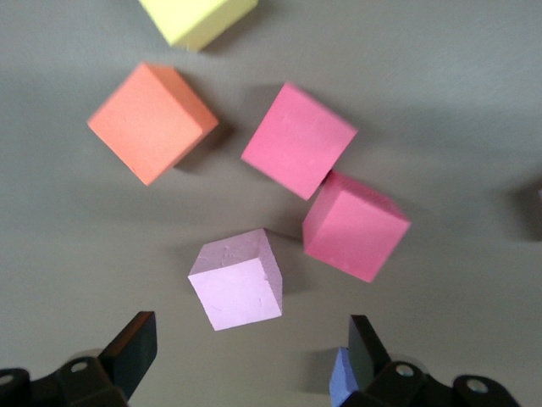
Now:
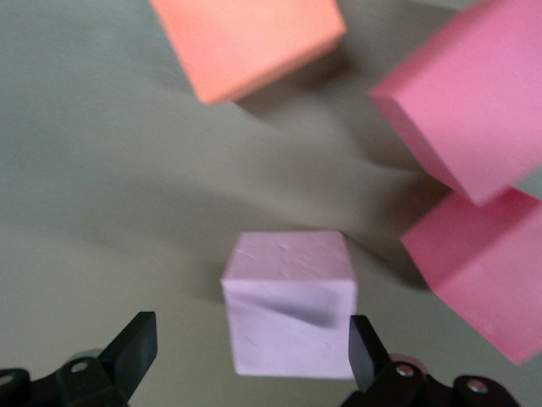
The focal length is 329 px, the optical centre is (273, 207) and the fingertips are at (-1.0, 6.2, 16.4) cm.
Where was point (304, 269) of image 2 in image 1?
[233, 258]
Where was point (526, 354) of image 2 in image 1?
[372, 274]
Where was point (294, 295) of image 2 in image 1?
[229, 275]
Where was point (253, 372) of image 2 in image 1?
[224, 327]
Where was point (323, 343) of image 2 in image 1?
[257, 299]
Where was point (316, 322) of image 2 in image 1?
[248, 288]
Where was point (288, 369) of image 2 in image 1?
[243, 320]
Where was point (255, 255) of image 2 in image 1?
[208, 257]
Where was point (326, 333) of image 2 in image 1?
[256, 293]
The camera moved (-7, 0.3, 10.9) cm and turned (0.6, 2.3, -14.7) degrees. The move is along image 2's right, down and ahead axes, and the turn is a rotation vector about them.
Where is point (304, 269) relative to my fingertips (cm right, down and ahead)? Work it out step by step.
Match in image 1: (233, 258)
Lens distortion: small
Corrected for the turn = (233, 258) rotated by (-0.6, -2.3, 14.7) degrees = (207, 248)
Disparity in x = 207 - 304 = -97 px
Pixels from centre = 207 - 273 = -66 px
Depth = (focal length * move right - pixels from centre * move ahead) / disparity = (329 * (-7) - (-66) * 10.9) / (-97) = (-2303 - (-719.4)) / (-97) = -1583.6 / (-97) = 16.3 cm
Right of the camera = (x - centre x) * depth / focal length = (304 - 273) * 16.3 / 329 = 1.5 cm
Down from the camera = (y - centre y) * depth / focal length = (269 - 207) * 16.3 / 329 = 3.1 cm
From the fingertips = (right, down, depth) - fingertips = (1.5, 3.1, 16.3) - (-1.0, 6.2, 16.4) = (2.5, -3.1, -0.1) cm
Between the fingers? no
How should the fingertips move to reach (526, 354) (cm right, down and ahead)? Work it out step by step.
Match in image 1: (372, 274)
Lens distortion: small
Corrected for the turn = (372, 274) rotated by (-0.6, -2.3, 14.7) degrees = (338, 298)
Disparity in x = 338 - 526 = -188 px
Pixels from centre = 338 - 273 = 65 px
Depth = (focal length * move right - pixels from centre * move ahead) / disparity = (329 * (-7) - 65 * 10.9) / (-188) = (-2303 - 708.5) / (-188) = -3011.5 / (-188) = 16.0 cm
Right of the camera = (x - centre x) * depth / focal length = (526 - 273) * 16.0 / 329 = 12.3 cm
Down from the camera = (y - centre y) * depth / focal length = (354 - 207) * 16.0 / 329 = 7.1 cm
From the fingertips = (right, down, depth) - fingertips = (12.3, 7.1, 16.0) - (-1.0, 6.2, 16.4) = (13.3, 0.9, -0.4) cm
Between the fingers? no
